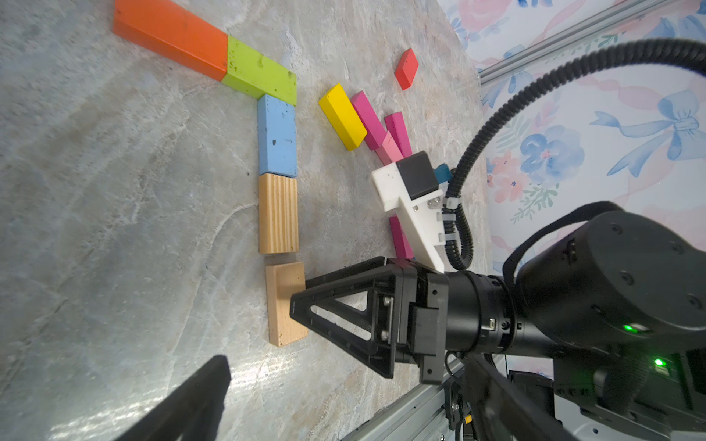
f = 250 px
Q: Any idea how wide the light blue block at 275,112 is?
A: 3.0 cm.
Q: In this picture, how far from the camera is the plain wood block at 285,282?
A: 19.3 cm.
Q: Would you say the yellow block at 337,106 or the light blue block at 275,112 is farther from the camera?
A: The yellow block.
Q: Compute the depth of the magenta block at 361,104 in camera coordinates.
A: 28.1 cm.
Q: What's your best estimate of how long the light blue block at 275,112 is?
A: 5.9 cm.
